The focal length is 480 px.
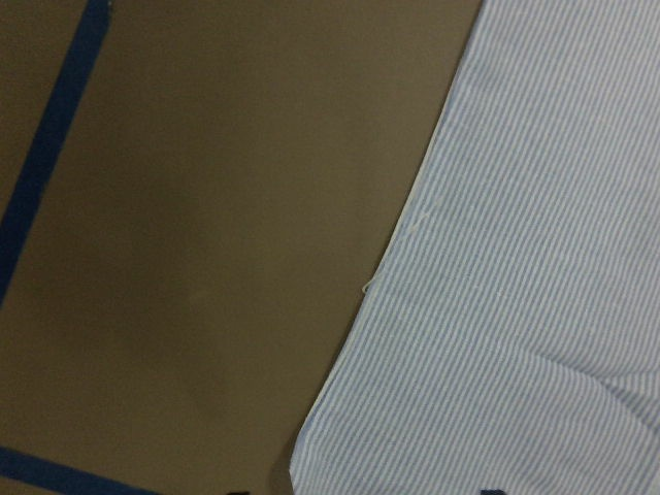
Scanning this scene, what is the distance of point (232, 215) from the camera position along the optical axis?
0.18 metres

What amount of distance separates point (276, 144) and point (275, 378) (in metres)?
0.09

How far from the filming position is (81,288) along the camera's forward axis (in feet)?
0.56

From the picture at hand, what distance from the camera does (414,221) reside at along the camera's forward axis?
7.23 inches

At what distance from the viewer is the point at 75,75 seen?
171mm

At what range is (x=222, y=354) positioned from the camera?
0.579ft

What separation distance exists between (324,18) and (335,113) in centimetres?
3.6

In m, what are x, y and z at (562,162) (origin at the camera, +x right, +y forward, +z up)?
(0.091, 0.188, 0.034)

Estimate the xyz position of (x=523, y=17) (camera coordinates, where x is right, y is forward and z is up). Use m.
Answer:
(0.076, 0.187, 0.091)

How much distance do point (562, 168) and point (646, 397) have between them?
0.315ft

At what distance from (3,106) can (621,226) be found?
0.778 feet

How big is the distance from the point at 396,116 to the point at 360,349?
3.53 inches

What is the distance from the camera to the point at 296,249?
0.588 ft

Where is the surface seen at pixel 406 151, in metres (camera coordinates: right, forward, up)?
(0.029, 0.184, 0.038)

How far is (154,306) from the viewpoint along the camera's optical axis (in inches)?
6.84

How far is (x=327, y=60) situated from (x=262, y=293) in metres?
0.09

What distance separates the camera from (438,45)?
18.5 cm

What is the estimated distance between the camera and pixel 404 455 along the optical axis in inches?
7.19
